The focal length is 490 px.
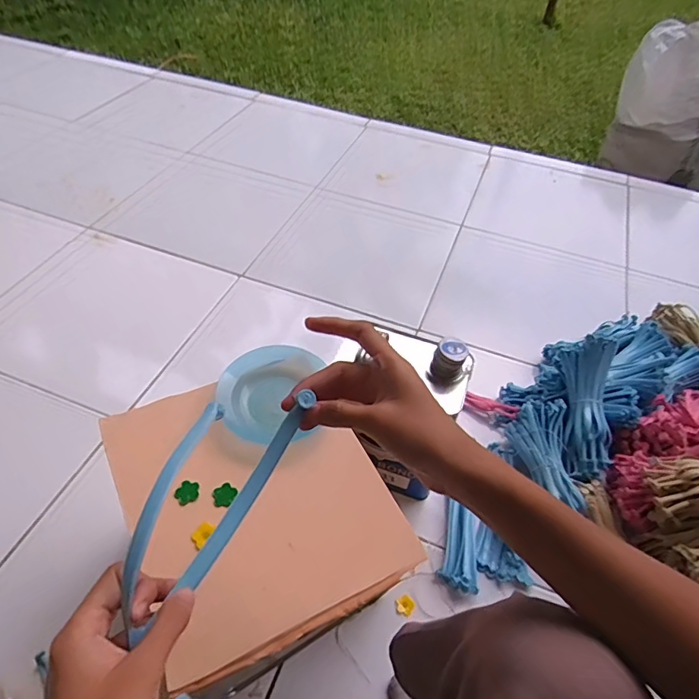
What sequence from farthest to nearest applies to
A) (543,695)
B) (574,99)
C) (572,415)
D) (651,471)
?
1. (574,99)
2. (572,415)
3. (651,471)
4. (543,695)

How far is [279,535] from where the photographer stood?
0.469 metres

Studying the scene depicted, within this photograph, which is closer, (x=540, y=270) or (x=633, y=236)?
(x=540, y=270)

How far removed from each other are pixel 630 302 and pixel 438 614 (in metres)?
0.793

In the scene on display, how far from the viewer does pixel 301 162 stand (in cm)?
145.7

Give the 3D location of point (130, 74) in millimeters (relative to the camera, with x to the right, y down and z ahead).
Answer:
(-701, -881, 1581)

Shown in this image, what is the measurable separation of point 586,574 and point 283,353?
0.384 metres

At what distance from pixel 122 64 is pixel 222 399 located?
5.252ft

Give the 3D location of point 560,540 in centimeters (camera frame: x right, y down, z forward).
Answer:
(12.3, 11.1, 28.8)

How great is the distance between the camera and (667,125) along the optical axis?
55.45 inches

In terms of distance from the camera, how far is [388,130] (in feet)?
4.768

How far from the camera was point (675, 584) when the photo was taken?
0.281 meters

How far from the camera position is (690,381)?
85.8 centimetres

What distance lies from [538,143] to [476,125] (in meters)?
0.263

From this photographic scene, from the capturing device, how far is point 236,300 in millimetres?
1037

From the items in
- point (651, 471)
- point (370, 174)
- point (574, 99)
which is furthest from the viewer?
point (574, 99)

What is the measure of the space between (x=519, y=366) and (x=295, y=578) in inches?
24.69

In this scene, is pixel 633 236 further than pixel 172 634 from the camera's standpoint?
Yes

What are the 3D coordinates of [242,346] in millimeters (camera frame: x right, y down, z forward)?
(-228, -6, 1058)

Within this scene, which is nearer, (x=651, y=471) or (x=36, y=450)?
(x=651, y=471)

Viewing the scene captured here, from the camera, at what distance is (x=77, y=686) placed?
22.5 cm

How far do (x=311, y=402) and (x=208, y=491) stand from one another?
0.231 meters

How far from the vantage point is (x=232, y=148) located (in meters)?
1.428
